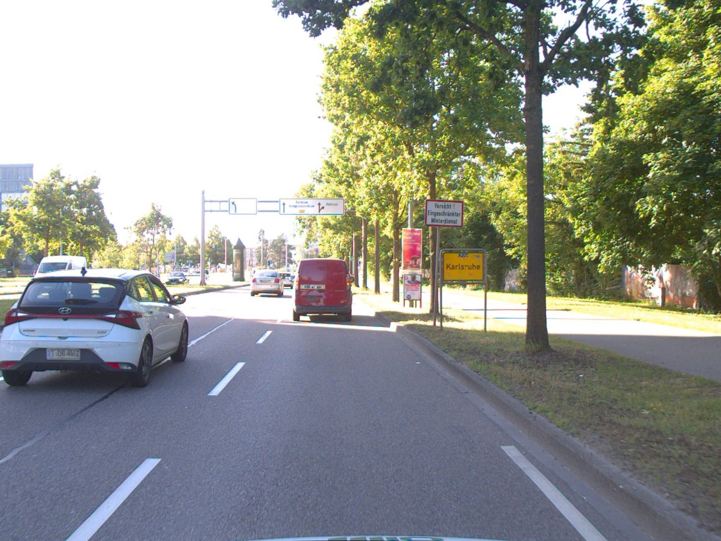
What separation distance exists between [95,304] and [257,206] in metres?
47.8

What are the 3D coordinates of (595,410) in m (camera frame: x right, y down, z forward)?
(2.23, 1.26, 6.93)

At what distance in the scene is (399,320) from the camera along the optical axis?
1898cm

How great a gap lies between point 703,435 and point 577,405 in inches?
53.4

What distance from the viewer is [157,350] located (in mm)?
9794

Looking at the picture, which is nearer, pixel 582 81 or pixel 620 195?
pixel 582 81

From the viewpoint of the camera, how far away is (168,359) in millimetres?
10844

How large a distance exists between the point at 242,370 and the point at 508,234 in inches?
1378

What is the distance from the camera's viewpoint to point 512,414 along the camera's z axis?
756 centimetres

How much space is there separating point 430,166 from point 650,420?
12738 millimetres

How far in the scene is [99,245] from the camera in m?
71.8

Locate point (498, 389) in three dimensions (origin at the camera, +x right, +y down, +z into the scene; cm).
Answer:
(158, 129, 837)

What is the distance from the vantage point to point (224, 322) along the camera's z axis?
66.6 ft

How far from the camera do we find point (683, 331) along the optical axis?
14823mm

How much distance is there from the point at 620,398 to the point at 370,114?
1313cm

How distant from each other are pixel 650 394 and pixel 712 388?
2.67 feet

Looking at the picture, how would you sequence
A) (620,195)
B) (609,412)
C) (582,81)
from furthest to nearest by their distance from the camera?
(620,195), (582,81), (609,412)

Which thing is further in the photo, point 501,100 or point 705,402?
point 501,100

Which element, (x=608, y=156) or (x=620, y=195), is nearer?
(x=608, y=156)

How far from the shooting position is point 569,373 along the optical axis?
375 inches

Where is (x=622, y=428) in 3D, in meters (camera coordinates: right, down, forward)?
(2.22, 1.27, 6.22)

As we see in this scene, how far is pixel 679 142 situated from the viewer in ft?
72.4

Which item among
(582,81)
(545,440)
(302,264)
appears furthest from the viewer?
(302,264)
